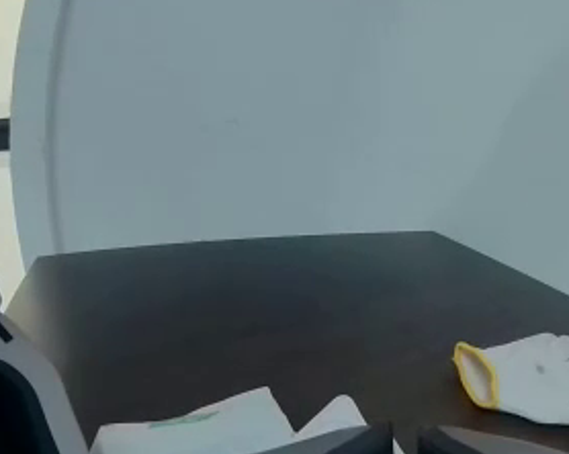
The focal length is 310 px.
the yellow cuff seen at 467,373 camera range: 21.6 centimetres
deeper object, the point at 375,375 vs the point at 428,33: the point at 428,33
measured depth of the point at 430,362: 25.7 centimetres
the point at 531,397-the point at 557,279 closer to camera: the point at 531,397
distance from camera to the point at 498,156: 58.6 centimetres
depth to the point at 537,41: 48.9 centimetres
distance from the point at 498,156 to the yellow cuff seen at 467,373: 57.4 centimetres
